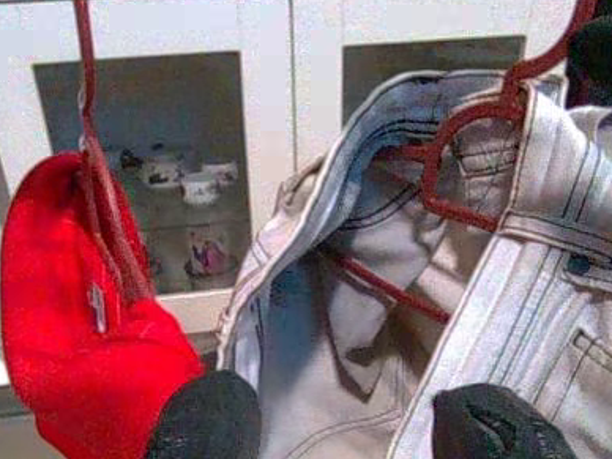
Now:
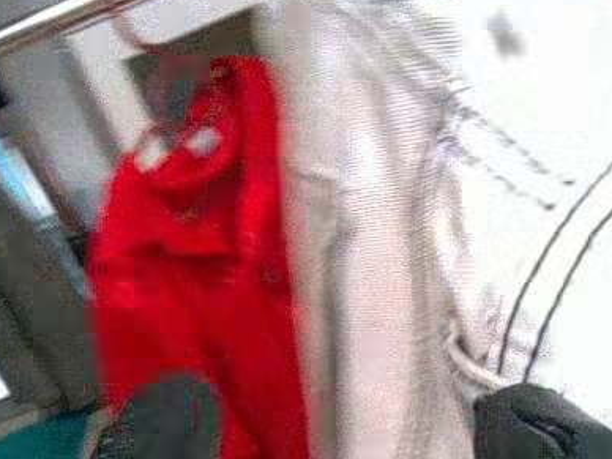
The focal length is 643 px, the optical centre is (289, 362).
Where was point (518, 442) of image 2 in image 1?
on the gripper
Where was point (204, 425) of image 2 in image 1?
on the gripper
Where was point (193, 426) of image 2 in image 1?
on the gripper
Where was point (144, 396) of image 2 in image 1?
on the gripper
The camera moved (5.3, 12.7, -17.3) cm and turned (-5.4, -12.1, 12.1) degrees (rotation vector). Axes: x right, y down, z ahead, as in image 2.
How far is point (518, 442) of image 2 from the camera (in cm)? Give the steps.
In image 1: it moves with the camera, so can't triangulate
Depth ~ 8.5 cm
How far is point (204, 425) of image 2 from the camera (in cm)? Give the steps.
In image 1: it moves with the camera, so can't triangulate
Depth ~ 9.1 cm
